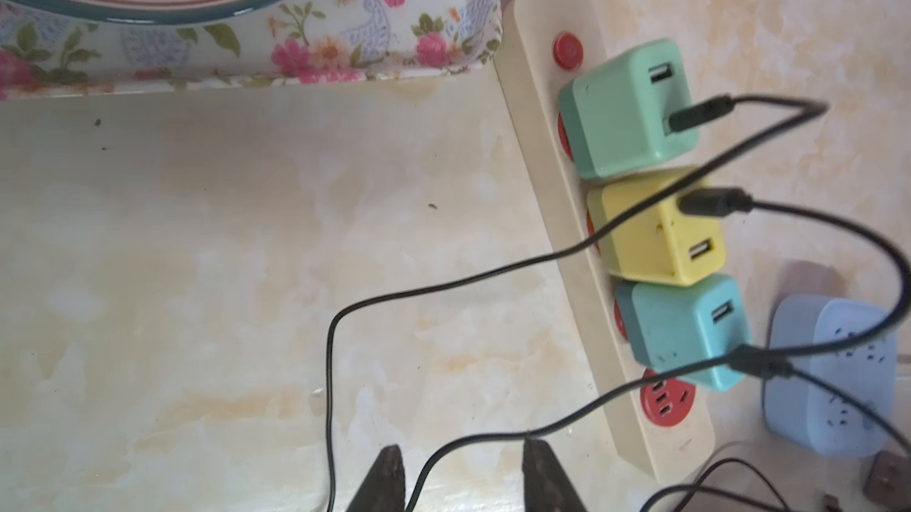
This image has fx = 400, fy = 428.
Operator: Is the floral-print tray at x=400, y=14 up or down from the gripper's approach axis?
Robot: Up.
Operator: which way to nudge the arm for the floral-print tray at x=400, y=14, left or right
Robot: Left.
